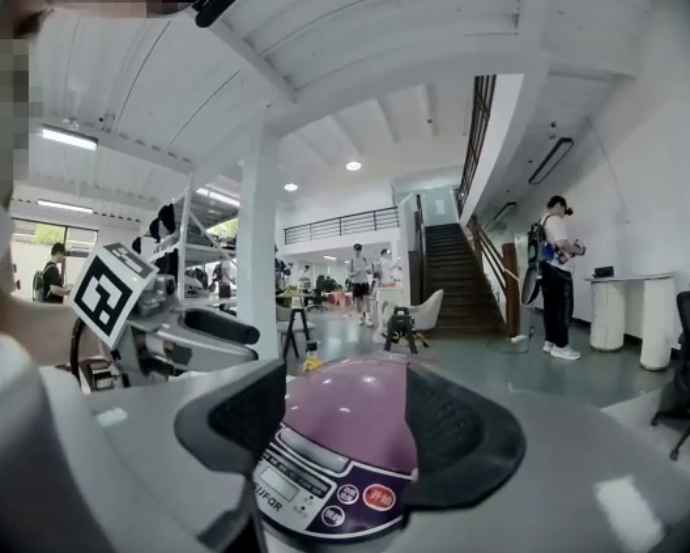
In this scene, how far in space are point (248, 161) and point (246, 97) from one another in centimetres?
66.6

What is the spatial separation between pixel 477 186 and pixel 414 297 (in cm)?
245.7

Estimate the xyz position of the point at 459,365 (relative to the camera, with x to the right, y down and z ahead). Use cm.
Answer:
(119.5, 94.6, 181.0)

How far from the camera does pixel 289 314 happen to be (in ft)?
5.538

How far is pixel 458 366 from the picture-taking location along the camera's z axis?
5.860ft

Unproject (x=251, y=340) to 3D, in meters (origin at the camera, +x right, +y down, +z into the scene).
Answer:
(-0.123, 0.085, 0.240)

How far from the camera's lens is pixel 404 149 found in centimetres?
612.2

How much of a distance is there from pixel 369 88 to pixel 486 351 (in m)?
2.922

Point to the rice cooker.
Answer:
(341,388)

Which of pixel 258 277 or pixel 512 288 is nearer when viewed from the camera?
pixel 258 277

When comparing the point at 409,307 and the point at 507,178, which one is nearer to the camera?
the point at 409,307

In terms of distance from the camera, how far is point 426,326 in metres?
1.261

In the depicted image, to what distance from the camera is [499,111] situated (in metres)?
1.368

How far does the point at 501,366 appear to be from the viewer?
156.5 cm

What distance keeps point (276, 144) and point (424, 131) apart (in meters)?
6.103

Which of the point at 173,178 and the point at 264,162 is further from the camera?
the point at 173,178

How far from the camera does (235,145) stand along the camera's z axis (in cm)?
166.8

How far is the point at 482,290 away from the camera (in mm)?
3274
